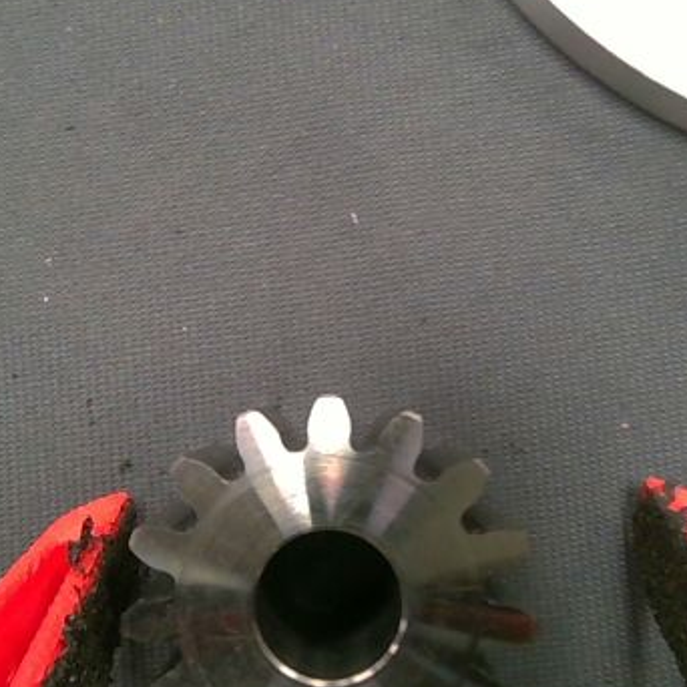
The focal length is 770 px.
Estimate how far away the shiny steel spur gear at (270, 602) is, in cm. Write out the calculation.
Actual size ≈ 3.9 cm
Edges: (139, 602), (493, 602)
Size in the image = 493 − 139 = 354 px
Distance = focal length × actual size / size in the image = 770 × 3.9 / 354 = 8.5 cm
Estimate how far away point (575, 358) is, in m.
0.102
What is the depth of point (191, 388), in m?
0.102
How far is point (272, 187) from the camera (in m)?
0.107
